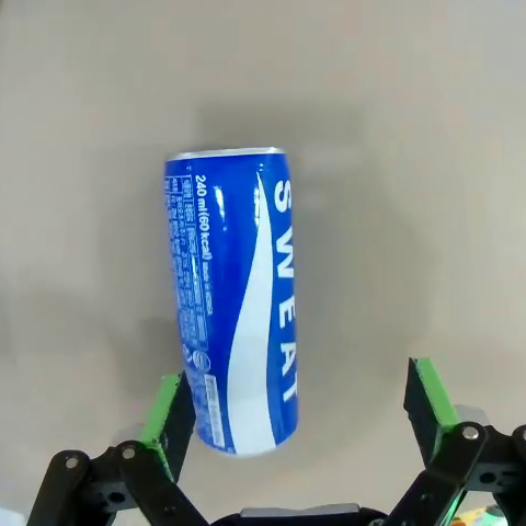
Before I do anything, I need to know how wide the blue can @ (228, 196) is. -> roughly 47 millimeters
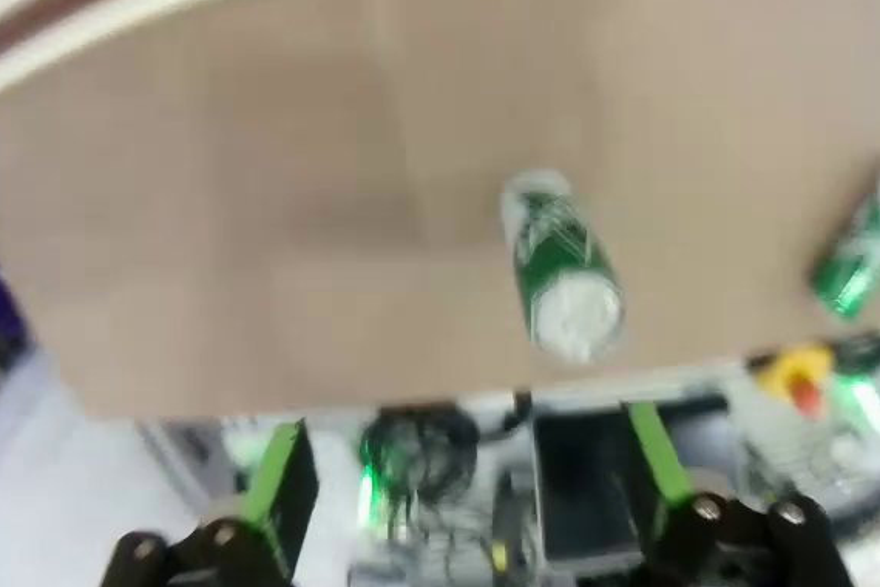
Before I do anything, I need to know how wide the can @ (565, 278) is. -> roughly 47 millimeters
